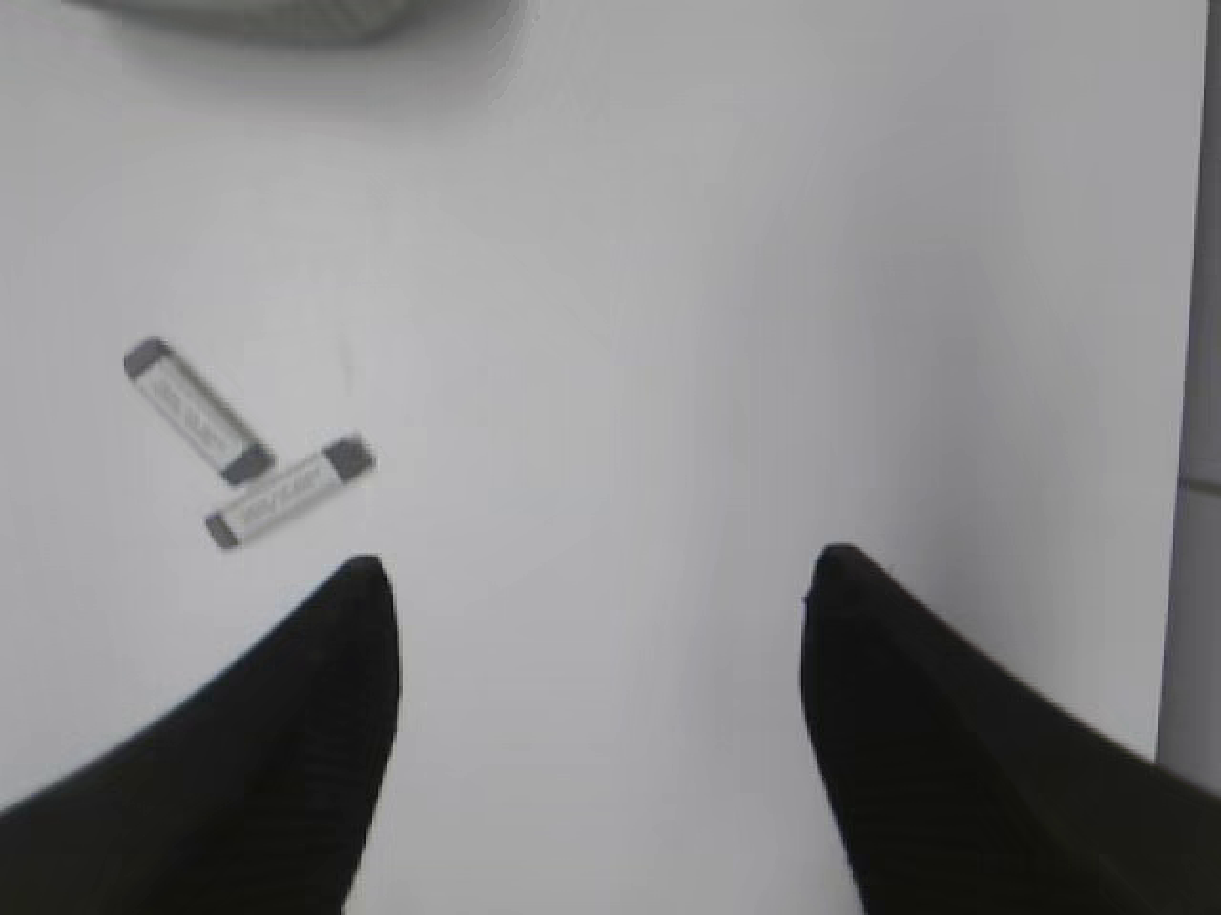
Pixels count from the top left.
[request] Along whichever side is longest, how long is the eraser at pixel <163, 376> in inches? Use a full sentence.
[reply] Along its longest axis, the eraser at pixel <163, 376> measures 2.5 inches.
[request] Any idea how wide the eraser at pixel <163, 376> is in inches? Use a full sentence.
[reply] A grasp on the eraser at pixel <163, 376> requires a jaw opening of about 0.7 inches.
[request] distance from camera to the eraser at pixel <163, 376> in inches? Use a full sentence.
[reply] The camera sees the eraser at pixel <163, 376> at a depth of 13.3 inches.
